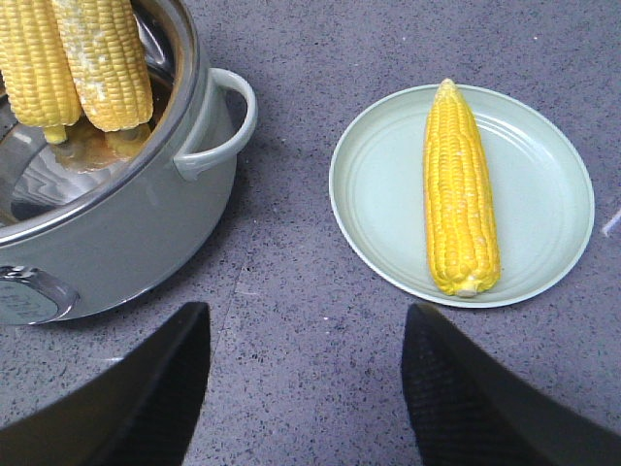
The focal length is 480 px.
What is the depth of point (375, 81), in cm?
46.1
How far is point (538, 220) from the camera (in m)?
0.37
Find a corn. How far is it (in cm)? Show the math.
Position in the image: (462, 243)
Opposite edges: (424, 189), (490, 186)
Apparent span = √((490 - 424)² + (189 - 186)²) = 66 px
True span ≈ 4.5 cm
Distance from the camera = focal length · true span / apparent span = 480 · 4.5 / 66 = 32.7 cm
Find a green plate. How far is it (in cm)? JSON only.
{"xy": [544, 206], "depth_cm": 37.3}
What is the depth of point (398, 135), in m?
0.41
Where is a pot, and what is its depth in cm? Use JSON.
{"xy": [93, 235], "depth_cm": 26.4}
